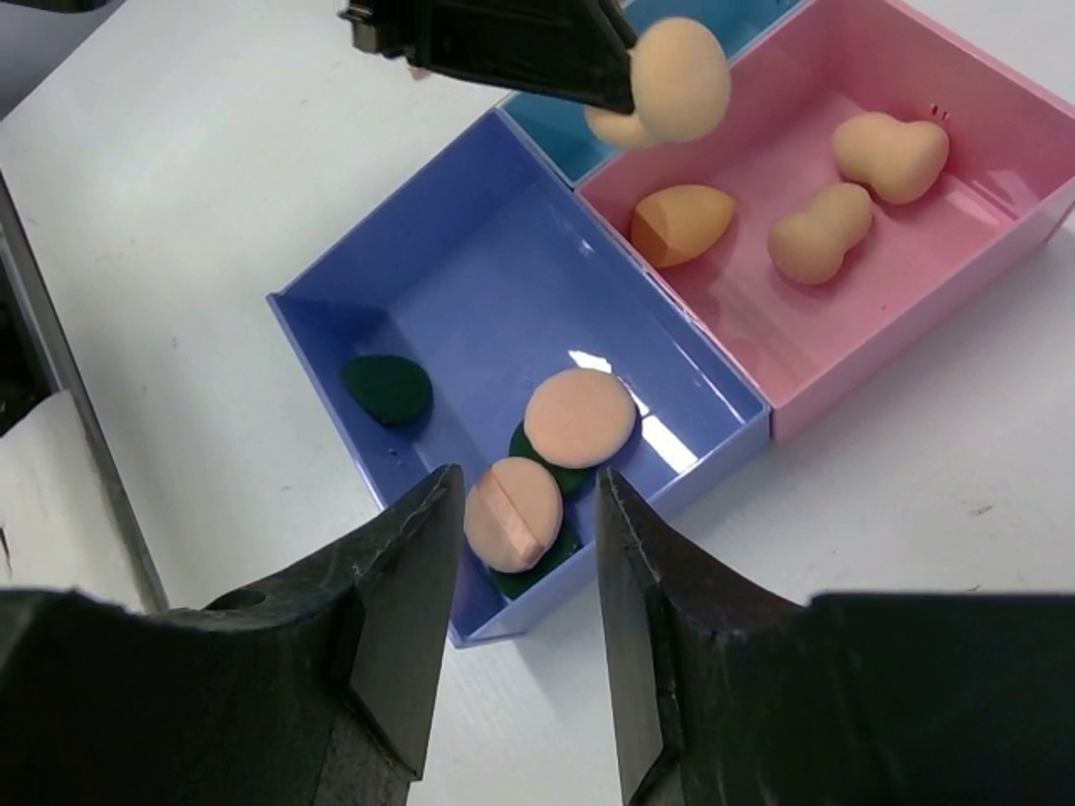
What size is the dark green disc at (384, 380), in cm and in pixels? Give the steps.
True span ≈ 5.1 cm
Endpoints: (360, 356), (419, 415)
Span in the image = √((419 - 360)² + (415 - 356)²) = 83 px
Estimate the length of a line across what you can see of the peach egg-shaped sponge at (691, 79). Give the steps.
True span ≈ 3.3 cm
Endpoints: (632, 79), (729, 79)
Span in the image = 729 - 632 = 97 px
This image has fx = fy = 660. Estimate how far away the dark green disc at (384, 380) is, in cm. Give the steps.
Distance from the camera = focal length × true span / span in the image = 660 × 5.1 / 83 = 40.6 cm
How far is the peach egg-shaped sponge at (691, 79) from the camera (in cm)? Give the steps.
Distance from the camera = focal length × true span / span in the image = 660 × 3.3 / 97 = 22.5 cm
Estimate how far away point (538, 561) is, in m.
0.33
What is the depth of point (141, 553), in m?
0.44
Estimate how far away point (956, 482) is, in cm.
30.1
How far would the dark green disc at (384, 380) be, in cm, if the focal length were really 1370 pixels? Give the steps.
Distance from the camera = focal length × true span / span in the image = 1370 × 5.1 / 83 = 84.2 cm
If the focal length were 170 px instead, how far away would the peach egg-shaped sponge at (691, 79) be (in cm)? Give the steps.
Distance from the camera = focal length × true span / span in the image = 170 × 3.3 / 97 = 5.8 cm
